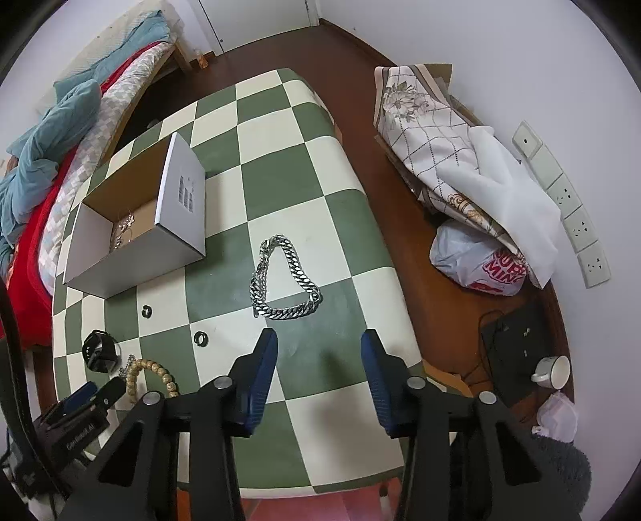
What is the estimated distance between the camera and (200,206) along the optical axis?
0.745ft

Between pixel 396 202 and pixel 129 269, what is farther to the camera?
pixel 396 202

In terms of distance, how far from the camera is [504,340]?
1.674ft

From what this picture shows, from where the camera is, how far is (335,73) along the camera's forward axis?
3.266ft

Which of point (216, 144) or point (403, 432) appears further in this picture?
point (216, 144)

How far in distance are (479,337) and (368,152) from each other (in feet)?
2.268

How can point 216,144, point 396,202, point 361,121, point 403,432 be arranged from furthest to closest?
point 361,121
point 396,202
point 216,144
point 403,432

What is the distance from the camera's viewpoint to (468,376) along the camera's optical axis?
0.523m

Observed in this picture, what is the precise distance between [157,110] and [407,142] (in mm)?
1778

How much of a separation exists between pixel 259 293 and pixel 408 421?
6.40 inches

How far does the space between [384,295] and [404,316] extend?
0.075ft

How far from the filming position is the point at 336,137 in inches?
9.99

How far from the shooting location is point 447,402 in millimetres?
66

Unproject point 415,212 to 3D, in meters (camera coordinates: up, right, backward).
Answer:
(0.180, 0.290, -0.688)

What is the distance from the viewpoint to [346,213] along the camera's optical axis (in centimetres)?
21.3

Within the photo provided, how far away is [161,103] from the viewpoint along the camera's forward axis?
124.4cm

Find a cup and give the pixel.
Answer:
[555, 371]

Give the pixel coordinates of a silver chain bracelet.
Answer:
(281, 281)

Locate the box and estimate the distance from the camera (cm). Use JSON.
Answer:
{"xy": [136, 225], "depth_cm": 25.6}

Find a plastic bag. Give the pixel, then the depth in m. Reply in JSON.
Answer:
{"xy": [465, 255], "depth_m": 0.514}

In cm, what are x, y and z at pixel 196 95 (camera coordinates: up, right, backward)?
(115.5, -80.2, -115.8)
